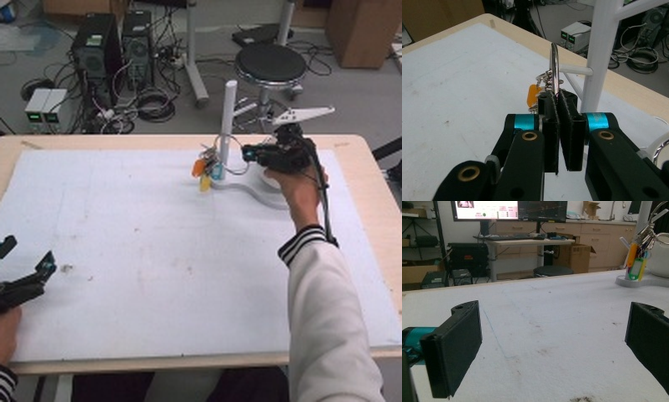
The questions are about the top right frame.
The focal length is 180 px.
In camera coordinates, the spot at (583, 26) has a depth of 66 in.
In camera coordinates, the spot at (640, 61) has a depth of 58 in.
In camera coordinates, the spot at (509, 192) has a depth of 2 in.
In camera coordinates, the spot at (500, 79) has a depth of 15 in.
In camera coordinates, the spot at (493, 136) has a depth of 11 in.
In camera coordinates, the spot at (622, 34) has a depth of 59 in.
